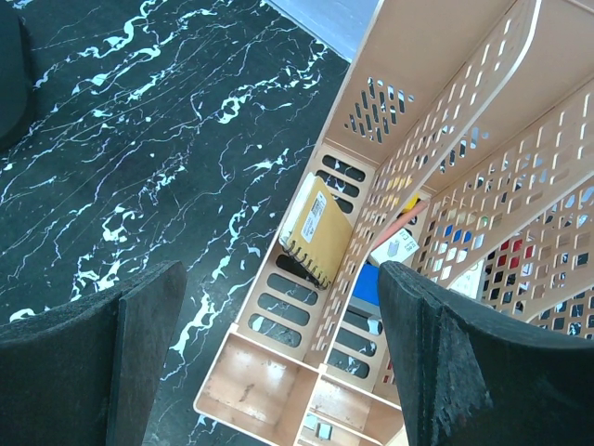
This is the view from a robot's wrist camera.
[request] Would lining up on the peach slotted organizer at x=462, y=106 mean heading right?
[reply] yes
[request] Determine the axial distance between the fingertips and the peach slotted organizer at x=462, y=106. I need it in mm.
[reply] Approximately 137 mm.
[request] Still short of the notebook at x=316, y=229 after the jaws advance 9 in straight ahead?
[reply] no
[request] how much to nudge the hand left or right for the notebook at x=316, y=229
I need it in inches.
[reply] About 1.2 in to the right, I think.
